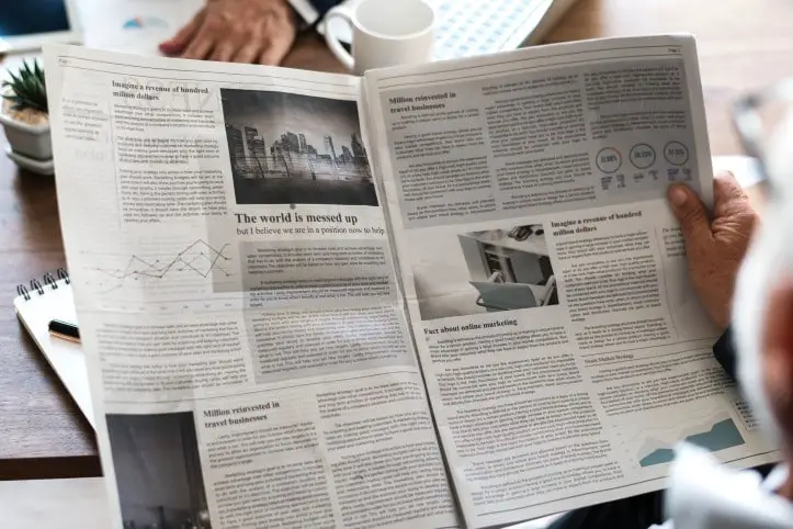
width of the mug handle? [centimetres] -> 2.9 cm.
